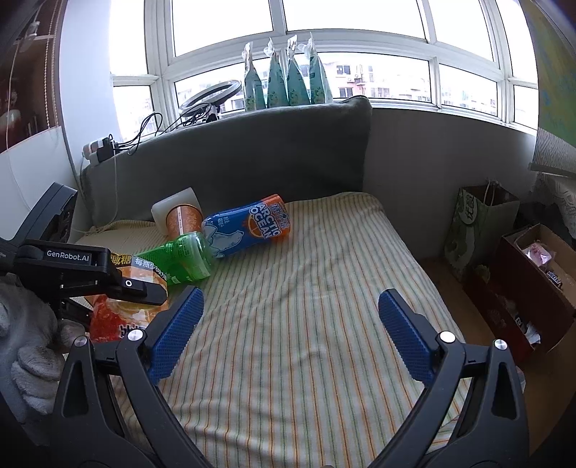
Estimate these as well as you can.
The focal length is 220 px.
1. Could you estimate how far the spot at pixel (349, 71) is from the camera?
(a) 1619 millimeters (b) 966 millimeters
(b)
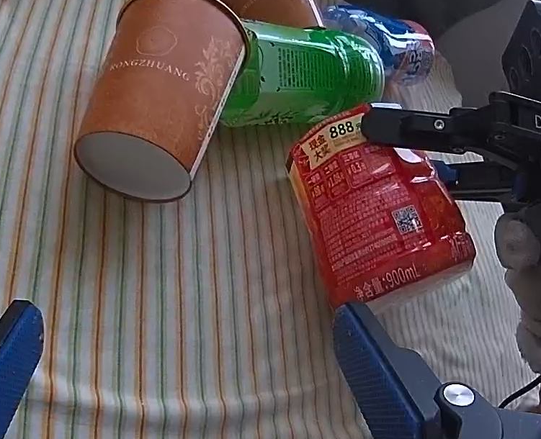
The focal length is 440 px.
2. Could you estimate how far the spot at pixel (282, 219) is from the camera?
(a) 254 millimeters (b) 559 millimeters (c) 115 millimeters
(a)
